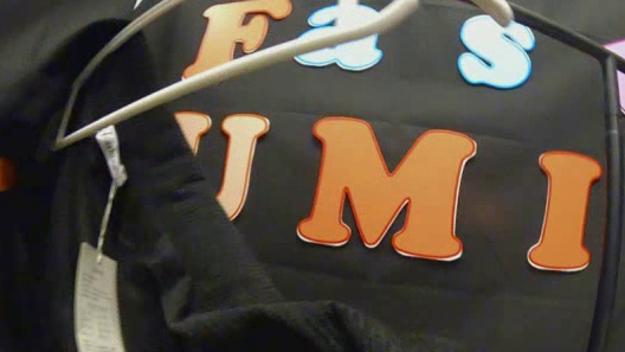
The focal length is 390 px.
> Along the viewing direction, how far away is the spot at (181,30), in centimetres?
102.4
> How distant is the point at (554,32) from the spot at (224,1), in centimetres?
102.4
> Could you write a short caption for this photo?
A dark garment with a tag is seen by a pale hanger in front of a black backdrop with colorful cutout letters.
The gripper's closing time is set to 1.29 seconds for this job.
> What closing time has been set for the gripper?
The gripper's closing time is set to 1.29 seconds.
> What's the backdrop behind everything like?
A black surface decorated with colorful letters
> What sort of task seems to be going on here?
Handling clothes on a hanger
